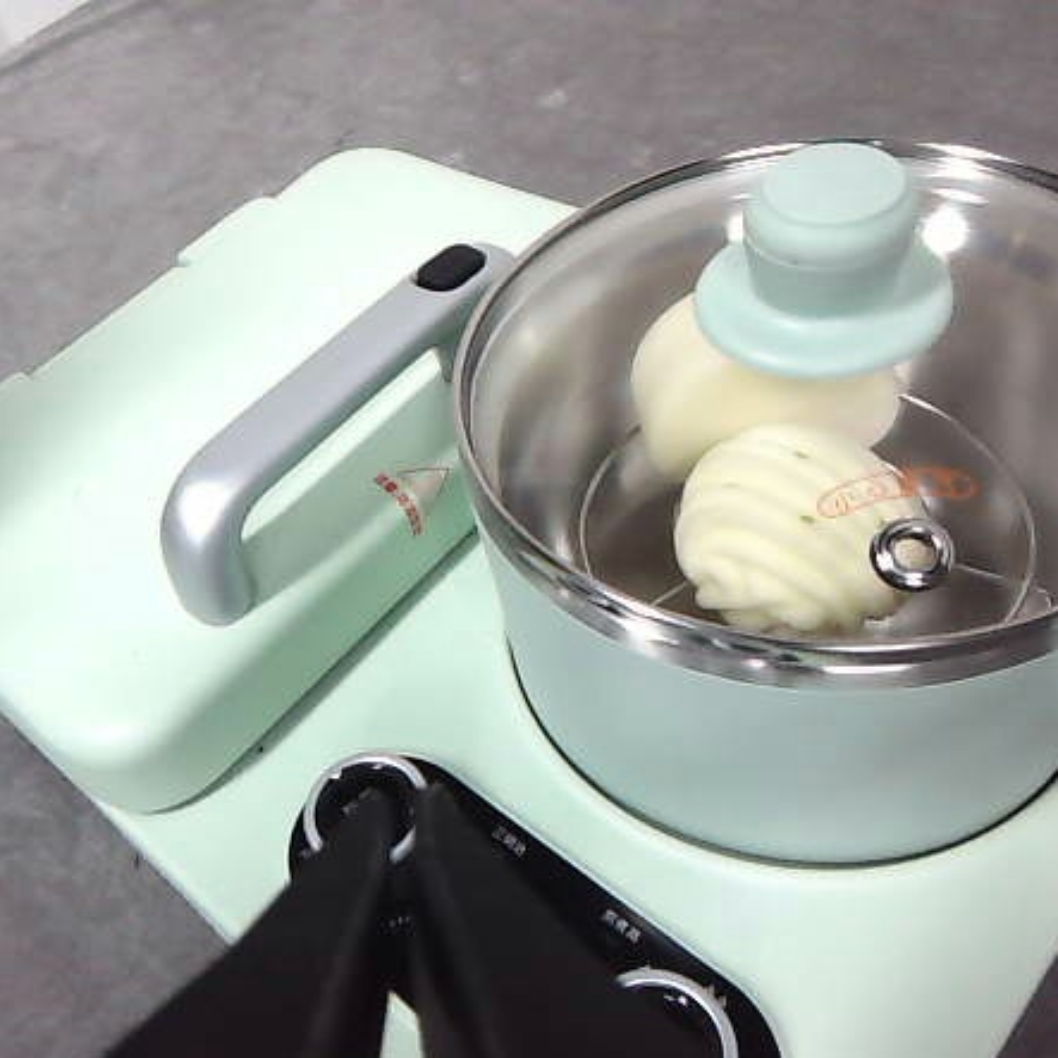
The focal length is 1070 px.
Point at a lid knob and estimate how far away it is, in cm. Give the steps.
Position in the image: (832, 287)
Edges: (774, 166), (852, 374)
Span in pixels = √((852 − 774)² + (374 − 166)²) = 222 px
Real span ≈ 4.3 cm
Depth = focal length × real span ÷ span in pixels = 1070 × 4.3 ÷ 222 = 20.7 cm
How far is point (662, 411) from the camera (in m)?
0.283
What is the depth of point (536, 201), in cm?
38.8
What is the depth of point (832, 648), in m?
0.191
